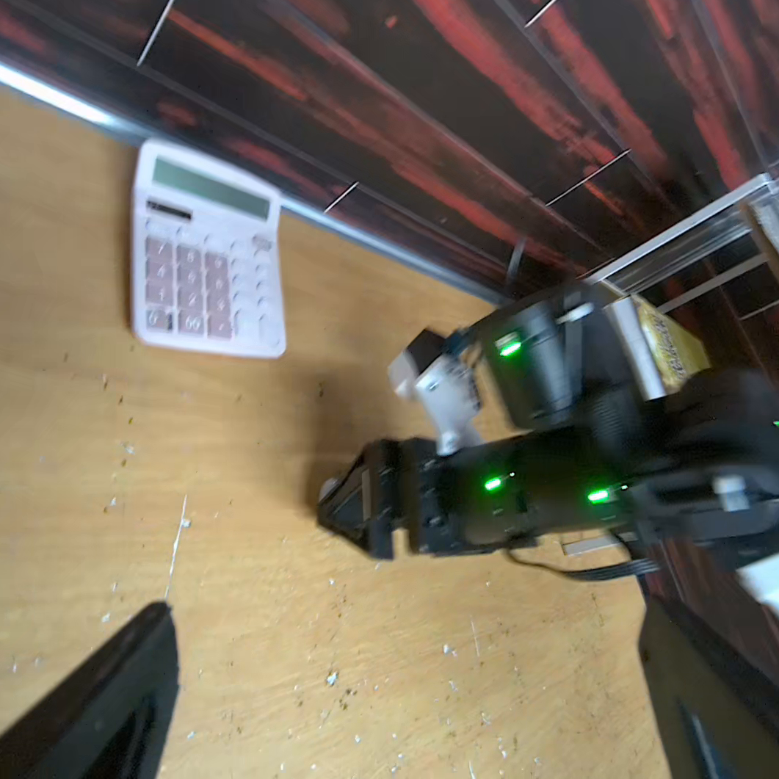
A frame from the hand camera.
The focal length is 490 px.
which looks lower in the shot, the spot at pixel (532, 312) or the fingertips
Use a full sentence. In the shot, the fingertips appear lower than the spot at pixel (532, 312).
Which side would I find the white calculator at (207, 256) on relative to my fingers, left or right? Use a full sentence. Measured against the claw, the white calculator at (207, 256) lies left.
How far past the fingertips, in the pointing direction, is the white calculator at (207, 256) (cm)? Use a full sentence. Depth-wise, along the approach, the white calculator at (207, 256) lies in front of the fingers by 31.0cm.
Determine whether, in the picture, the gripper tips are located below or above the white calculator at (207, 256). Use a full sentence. The gripper tips appear below the white calculator at (207, 256) in the picture.
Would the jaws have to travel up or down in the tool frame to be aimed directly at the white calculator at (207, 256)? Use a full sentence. To aim directly at the white calculator at (207, 256), the end effector must shift, in its own frame, down.
